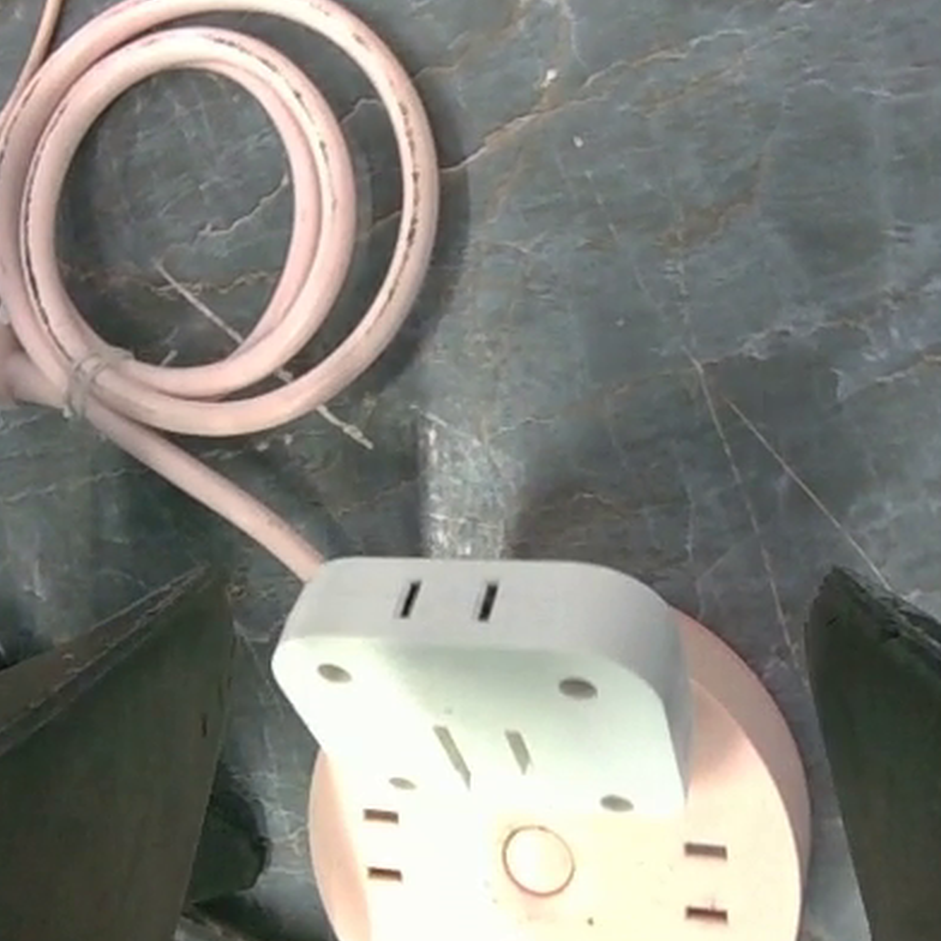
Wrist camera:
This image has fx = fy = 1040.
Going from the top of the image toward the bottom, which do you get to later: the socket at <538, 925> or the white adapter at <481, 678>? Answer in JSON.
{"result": "the socket"}
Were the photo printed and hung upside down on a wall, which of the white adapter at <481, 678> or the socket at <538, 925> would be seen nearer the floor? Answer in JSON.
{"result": "the white adapter"}
